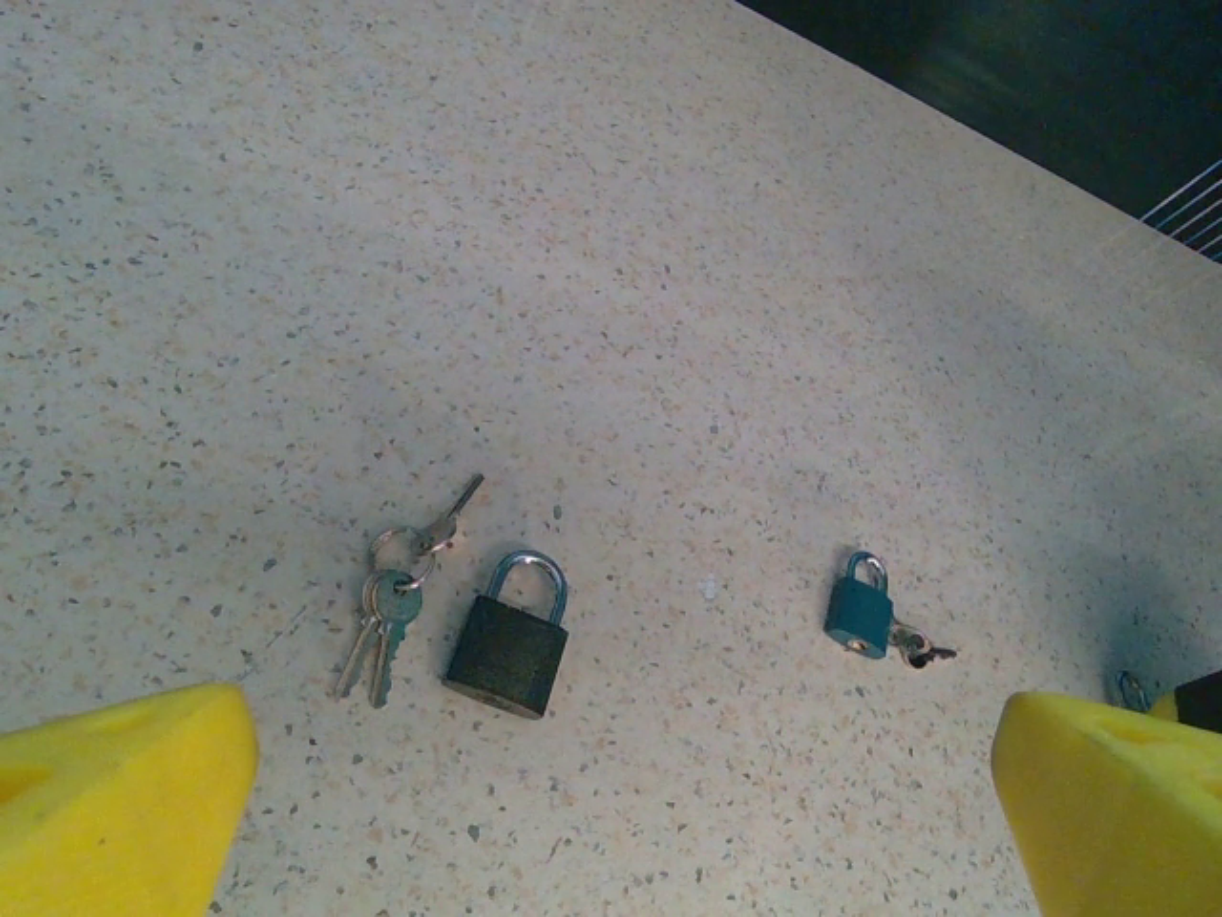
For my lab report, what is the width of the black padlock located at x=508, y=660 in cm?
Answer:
3.1 cm.
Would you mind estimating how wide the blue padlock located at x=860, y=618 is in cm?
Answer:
2.6 cm.
